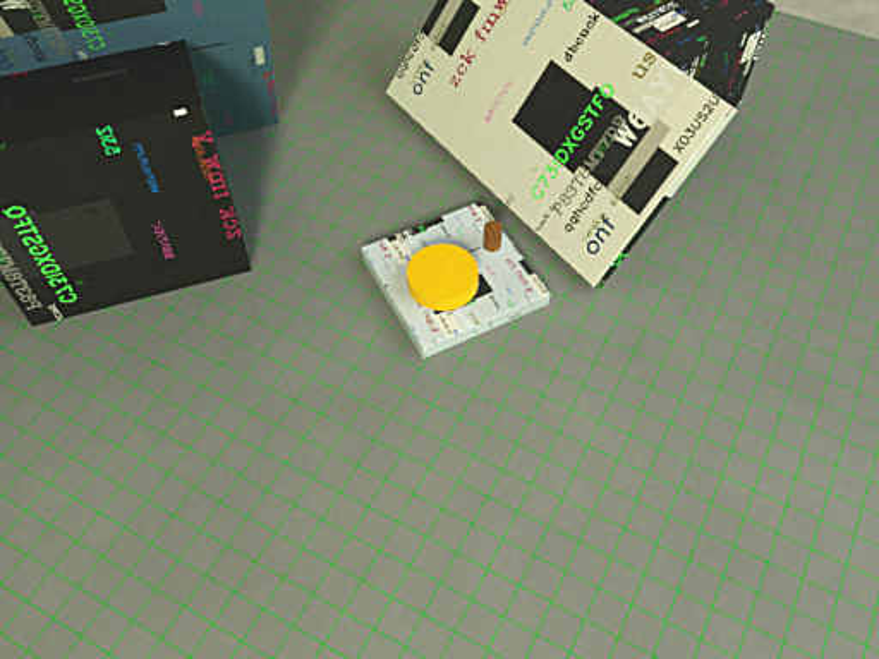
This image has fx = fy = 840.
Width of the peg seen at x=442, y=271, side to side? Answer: About 1.3 inches.
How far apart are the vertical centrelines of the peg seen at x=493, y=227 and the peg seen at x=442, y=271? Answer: About 1.3 inches.
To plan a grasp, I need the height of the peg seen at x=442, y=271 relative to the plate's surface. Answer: About 0.3 inches.
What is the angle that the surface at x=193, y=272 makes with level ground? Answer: About 90 deg.
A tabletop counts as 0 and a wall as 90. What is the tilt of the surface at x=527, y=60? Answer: About 50 deg.
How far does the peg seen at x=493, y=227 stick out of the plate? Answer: About 0.5 inches.
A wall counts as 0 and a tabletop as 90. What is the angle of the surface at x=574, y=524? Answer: About 90 deg.
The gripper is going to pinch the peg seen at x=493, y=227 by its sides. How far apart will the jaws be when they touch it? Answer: About 0.4 inches.
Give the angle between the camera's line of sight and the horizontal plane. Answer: About 55 deg.
